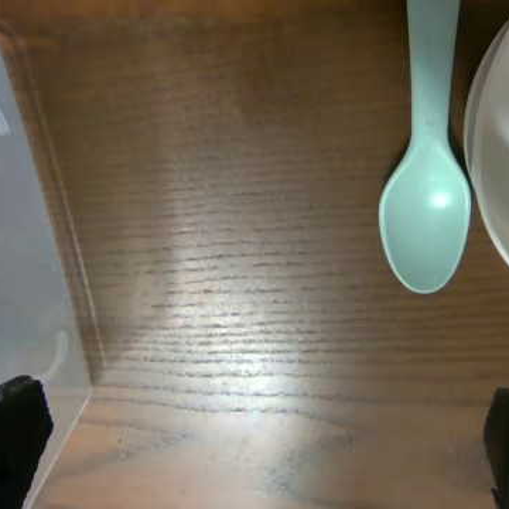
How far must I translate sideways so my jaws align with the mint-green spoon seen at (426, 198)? 2.4 in right
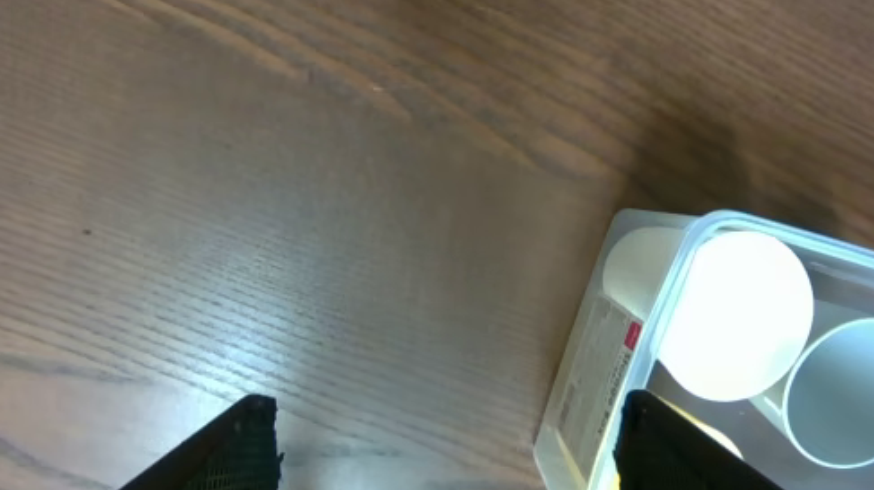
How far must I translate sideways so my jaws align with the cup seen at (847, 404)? 8.5 in right
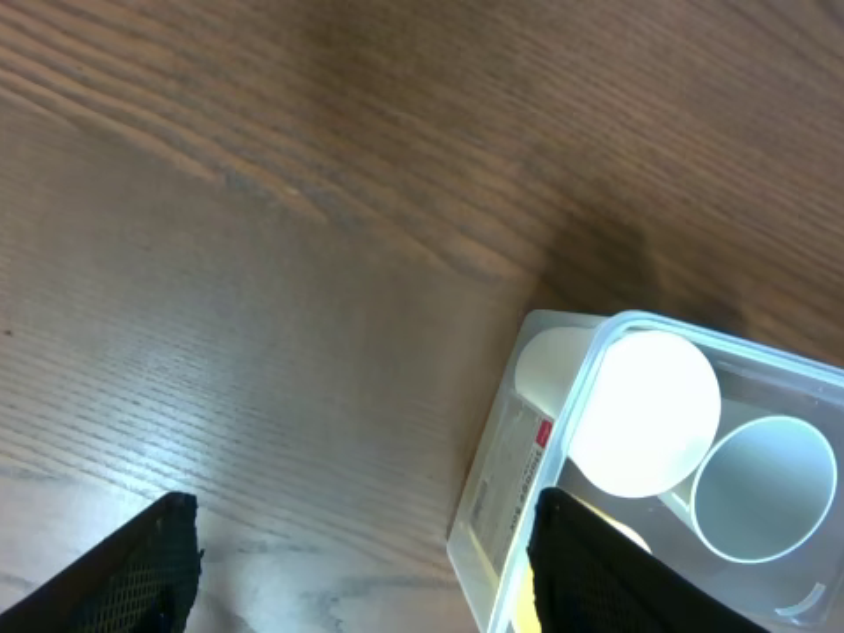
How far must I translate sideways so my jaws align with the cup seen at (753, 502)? 8.4 in right
